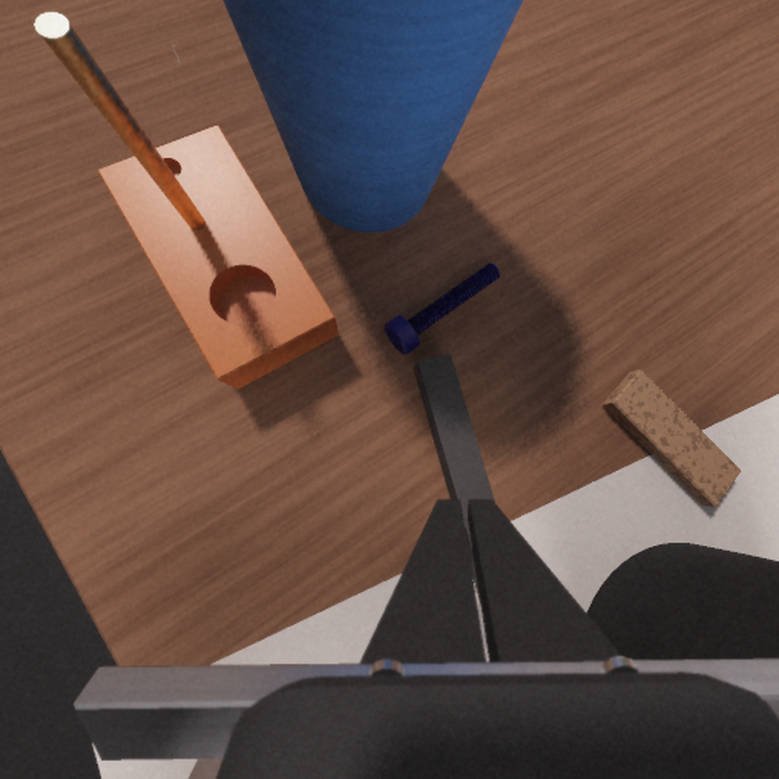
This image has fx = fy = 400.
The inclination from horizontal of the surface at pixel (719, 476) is 0°.
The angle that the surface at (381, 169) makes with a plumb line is 7°.
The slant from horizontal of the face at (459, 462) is 0°.
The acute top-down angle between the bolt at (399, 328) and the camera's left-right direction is 37°.
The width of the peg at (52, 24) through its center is 0.006 m.
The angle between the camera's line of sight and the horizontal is 81°.
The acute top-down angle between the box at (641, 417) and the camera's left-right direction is 45°.
